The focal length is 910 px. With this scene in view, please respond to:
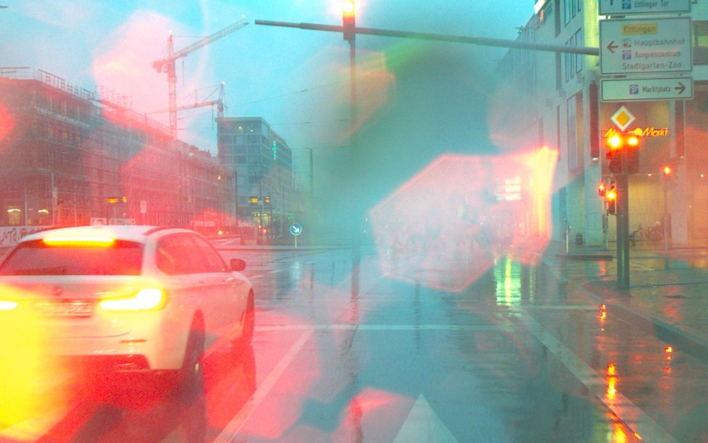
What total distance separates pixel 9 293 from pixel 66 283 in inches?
18.3

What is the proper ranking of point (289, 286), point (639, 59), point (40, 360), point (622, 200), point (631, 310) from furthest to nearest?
point (622, 200) → point (289, 286) → point (639, 59) → point (631, 310) → point (40, 360)

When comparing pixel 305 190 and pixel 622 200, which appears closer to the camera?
pixel 305 190

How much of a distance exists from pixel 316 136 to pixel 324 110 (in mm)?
1383

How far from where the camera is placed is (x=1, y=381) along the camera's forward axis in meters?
7.82

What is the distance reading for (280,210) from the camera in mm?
49656

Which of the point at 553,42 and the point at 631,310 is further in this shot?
the point at 553,42

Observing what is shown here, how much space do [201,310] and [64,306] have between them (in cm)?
112

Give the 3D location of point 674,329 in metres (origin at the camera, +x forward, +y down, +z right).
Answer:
(11.95, 1.38, 4.31)

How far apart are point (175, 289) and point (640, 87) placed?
567 inches

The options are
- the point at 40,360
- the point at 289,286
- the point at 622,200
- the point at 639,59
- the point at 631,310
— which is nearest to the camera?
the point at 40,360

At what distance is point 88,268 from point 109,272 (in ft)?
0.65

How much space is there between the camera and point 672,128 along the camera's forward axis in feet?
175

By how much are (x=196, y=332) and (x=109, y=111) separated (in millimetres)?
1947

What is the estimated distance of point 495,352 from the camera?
65.6 metres

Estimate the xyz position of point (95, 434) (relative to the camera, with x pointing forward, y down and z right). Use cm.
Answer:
(770, 166, -211)

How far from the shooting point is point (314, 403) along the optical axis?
781cm

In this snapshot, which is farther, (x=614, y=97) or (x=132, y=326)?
(x=614, y=97)

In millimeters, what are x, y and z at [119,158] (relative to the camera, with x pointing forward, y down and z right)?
(7947, -504, -1974)

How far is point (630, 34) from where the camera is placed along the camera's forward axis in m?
19.8

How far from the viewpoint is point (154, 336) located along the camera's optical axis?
787 centimetres

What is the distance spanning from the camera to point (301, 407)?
7856mm

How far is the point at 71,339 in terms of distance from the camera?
7845mm
